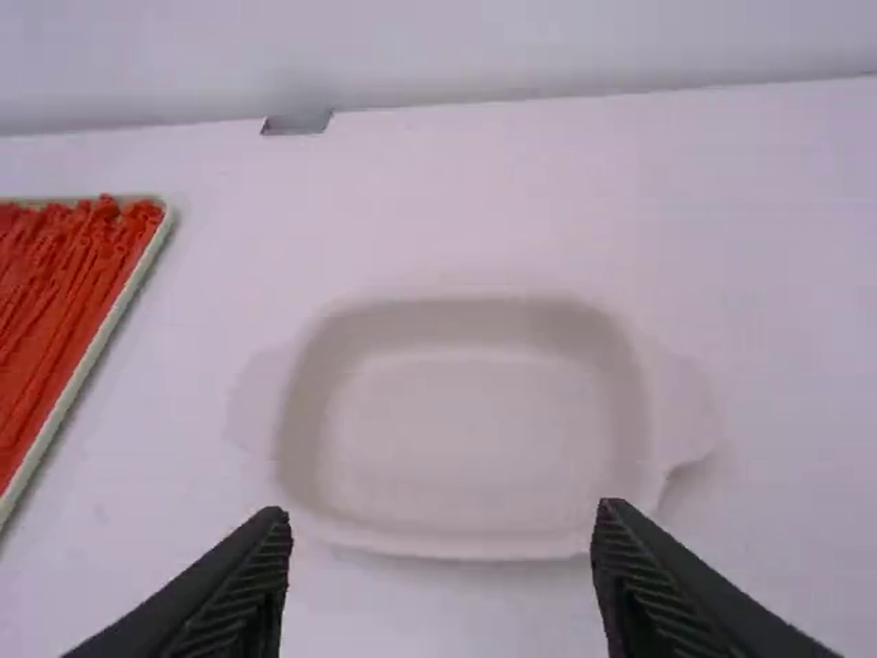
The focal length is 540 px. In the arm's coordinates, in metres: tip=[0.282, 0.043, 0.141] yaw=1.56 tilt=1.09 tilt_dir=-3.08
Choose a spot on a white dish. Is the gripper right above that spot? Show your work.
White dish: pixel (466, 427)
Going straight down, the gripper lands at: (501, 650)
Gap right in the image ≈ -0.012 m
Gap up in the image ≈ 0.108 m
Image right, in the arm's axes = (cos(yaw), sin(yaw)) = (cos(1.56), sin(1.56)) = (0.011, 1.000)
Image up, in the arm's axes = (-sin(yaw), cos(yaw)) = (-1.000, 0.011)
Move = gap right × image right + gap up × image up = -0.012 × (0.011, 1.000) + 0.108 × (-1.000, 0.011) = (-0.108, -0.011) m
New position = tip + move = (0.282, 0.043) + (-0.108, -0.011) = (0.174, 0.032) m
Distance to move = √((-0.108)² + (-0.011)²) = 0.109 m
Lined up (within 0.02 m)? 0.109 ≥ 0.02, so no
